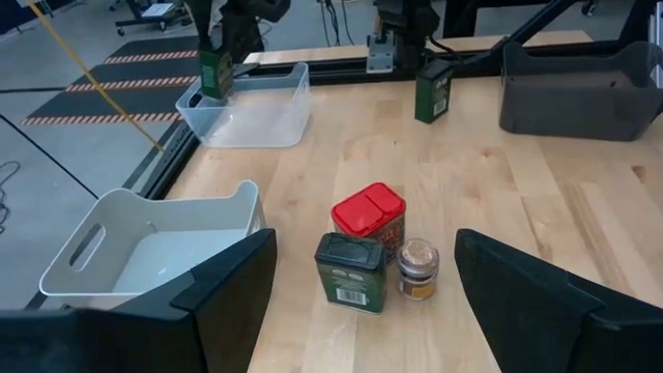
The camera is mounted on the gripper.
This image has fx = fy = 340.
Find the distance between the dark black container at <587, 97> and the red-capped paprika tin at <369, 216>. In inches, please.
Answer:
Estimated: 13.4 in.
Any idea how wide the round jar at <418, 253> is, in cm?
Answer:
Around 3.4 cm across.
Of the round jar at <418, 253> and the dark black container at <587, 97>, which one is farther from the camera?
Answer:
The farther one is the dark black container.
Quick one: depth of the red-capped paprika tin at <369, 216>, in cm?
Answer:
It's 31.5 cm away.
